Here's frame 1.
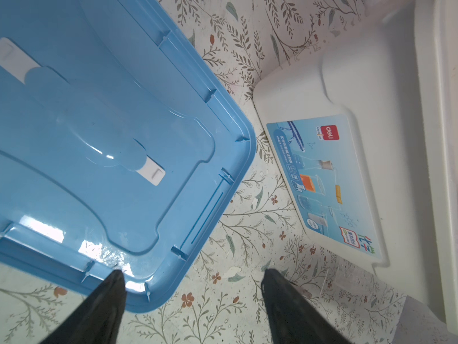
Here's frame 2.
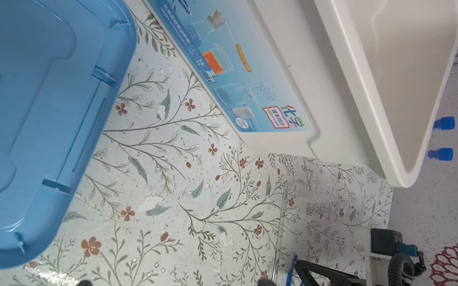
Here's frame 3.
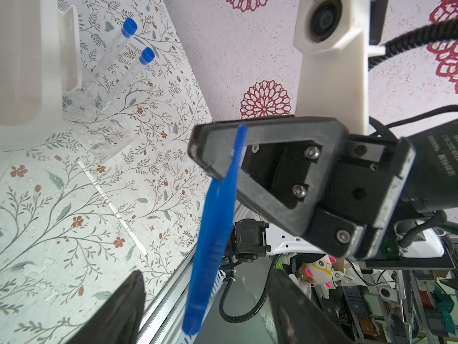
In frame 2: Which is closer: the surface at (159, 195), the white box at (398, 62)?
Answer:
That's the surface at (159, 195).
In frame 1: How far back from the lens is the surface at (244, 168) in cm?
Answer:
26.3 centimetres.
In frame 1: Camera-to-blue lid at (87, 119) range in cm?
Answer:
Estimated at 15.6 centimetres.
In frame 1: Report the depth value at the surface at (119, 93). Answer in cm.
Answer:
The depth is 17.1 centimetres.
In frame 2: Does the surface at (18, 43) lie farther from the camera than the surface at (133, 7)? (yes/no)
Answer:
No.
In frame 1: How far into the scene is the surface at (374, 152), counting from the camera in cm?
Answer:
I'd estimate 19.3 centimetres.
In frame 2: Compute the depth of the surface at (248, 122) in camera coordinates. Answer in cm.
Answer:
Estimated at 29.3 centimetres.
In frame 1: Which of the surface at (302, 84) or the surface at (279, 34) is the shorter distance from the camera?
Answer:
That's the surface at (302, 84).
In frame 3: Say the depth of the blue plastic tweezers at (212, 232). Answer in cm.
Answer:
I'd estimate 8.7 centimetres.
